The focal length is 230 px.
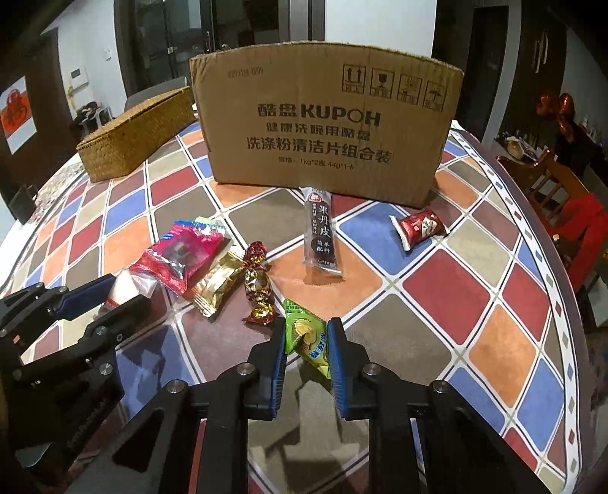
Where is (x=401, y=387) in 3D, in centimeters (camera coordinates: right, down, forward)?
(3.0, 4.1, 6.4)

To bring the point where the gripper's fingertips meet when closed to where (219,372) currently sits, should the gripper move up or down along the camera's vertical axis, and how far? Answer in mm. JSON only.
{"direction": "down", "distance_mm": 34}

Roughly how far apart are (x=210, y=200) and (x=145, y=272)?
0.118 meters

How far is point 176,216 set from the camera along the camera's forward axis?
0.721ft

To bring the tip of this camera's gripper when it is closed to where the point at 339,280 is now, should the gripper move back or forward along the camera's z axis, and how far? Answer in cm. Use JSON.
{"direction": "forward", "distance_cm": 4.3}

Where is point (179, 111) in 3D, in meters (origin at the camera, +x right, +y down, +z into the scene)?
(-0.276, -0.323, 0.372)

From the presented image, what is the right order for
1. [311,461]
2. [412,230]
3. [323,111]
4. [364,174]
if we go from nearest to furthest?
[311,461] < [323,111] < [412,230] < [364,174]

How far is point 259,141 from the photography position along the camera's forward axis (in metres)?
0.195

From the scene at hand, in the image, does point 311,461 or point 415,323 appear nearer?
point 311,461

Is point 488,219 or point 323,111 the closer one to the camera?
point 323,111

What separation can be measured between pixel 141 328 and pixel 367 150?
0.238 metres

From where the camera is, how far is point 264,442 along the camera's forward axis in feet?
0.341

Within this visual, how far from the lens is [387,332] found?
5.76 inches

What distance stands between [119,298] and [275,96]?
0.195 meters

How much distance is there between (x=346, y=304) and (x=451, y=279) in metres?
0.096

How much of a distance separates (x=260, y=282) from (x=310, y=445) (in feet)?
0.352

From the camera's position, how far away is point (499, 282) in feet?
0.548

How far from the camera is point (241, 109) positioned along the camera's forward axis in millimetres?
169

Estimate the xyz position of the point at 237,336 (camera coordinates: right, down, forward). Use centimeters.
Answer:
(-4.6, 5.0, 14.5)

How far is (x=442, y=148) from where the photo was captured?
0.526ft

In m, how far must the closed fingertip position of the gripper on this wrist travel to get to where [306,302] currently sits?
0.033

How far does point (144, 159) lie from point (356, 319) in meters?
0.439

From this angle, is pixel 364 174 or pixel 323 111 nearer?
pixel 323 111

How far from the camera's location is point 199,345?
0.459 ft

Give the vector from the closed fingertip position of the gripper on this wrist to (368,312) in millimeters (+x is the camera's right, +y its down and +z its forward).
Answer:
(41, -2, 27)

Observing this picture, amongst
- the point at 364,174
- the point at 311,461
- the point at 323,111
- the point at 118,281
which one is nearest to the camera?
the point at 311,461

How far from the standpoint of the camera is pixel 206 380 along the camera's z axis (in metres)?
0.126
